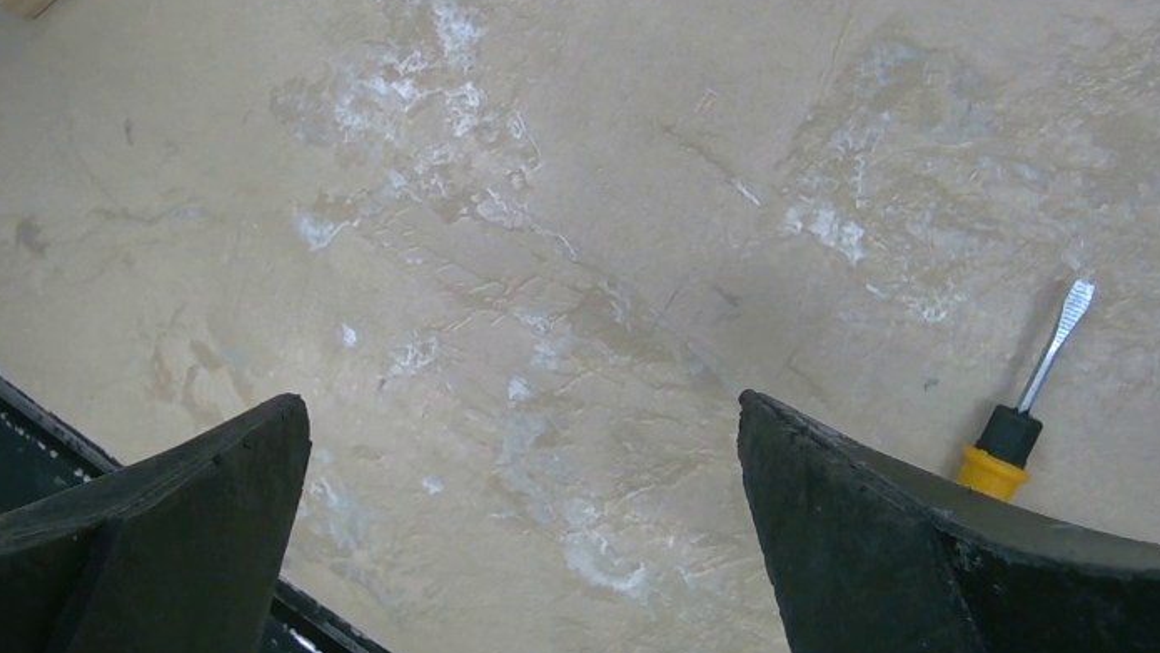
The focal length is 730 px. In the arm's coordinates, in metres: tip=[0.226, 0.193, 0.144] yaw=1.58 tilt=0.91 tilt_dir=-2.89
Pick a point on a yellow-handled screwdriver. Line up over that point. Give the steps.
Yellow-handled screwdriver: pixel (995, 458)
Going straight down, the gripper lands at: (626, 376)
Gap right in the picture ≈ 0.117 m
Gap up in the picture ≈ -0.023 m
Picture right, in the arm's axes = (cos(yaw), sin(yaw)) = (cos(1.58), sin(1.58)) = (-0.009, 1.000)
Picture up, in the arm's axes = (-sin(yaw), cos(yaw)) = (-1.000, -0.009)
Move = gap right · picture right + gap up · picture up = 0.117 · (-0.009, 1.000) + (-0.023) · (-1.000, -0.009) = (0.022, 0.117) m
Goal = tip + move = (0.226, 0.193) + (0.022, 0.117) = (0.248, 0.310) m
Length of the move = √(0.022² + 0.117²) = 0.119 m
Lined up before the move (within 0.02 m)? 0.119 ≥ 0.02, so no
